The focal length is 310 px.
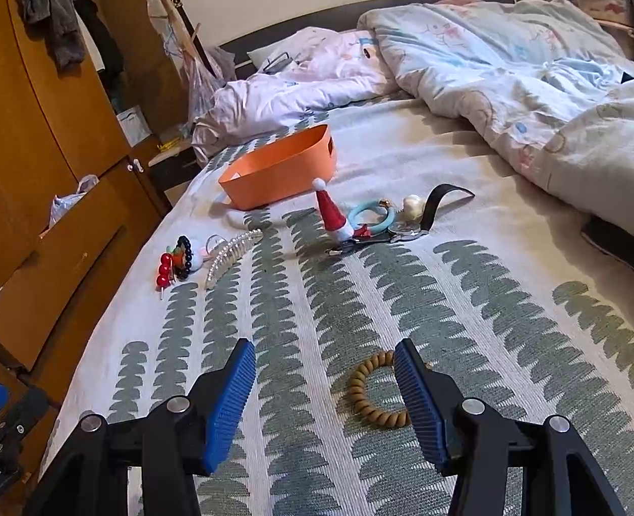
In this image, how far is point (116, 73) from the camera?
1315 millimetres

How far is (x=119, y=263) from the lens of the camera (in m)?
1.11

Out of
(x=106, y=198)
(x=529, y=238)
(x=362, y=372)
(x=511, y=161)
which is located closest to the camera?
(x=362, y=372)

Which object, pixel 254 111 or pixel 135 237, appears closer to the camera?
pixel 254 111

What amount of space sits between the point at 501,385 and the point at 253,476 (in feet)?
0.59

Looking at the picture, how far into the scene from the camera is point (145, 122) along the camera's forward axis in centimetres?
162.0

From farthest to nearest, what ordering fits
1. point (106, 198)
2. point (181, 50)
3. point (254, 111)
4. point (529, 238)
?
point (181, 50)
point (106, 198)
point (254, 111)
point (529, 238)

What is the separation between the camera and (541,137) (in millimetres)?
305

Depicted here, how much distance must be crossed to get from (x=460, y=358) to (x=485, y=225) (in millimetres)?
164

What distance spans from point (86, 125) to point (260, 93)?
95.0 centimetres

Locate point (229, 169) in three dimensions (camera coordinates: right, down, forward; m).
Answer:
(-0.163, -0.165, 0.553)

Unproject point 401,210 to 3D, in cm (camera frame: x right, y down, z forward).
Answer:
(10.0, -5.7, 35.9)

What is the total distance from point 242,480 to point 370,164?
1.474 ft

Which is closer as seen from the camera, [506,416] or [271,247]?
[506,416]

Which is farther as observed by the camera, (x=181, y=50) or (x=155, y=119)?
(x=155, y=119)

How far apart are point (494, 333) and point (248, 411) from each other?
198 mm

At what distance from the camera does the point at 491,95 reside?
15.74 inches

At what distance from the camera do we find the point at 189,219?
0.56 metres

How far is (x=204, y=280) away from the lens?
0.40 metres

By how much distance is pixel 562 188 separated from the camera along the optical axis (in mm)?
258

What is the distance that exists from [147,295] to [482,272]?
0.42 meters

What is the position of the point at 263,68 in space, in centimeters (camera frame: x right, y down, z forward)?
(-21.7, -75.5, 107.3)

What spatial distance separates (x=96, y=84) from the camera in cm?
110.3
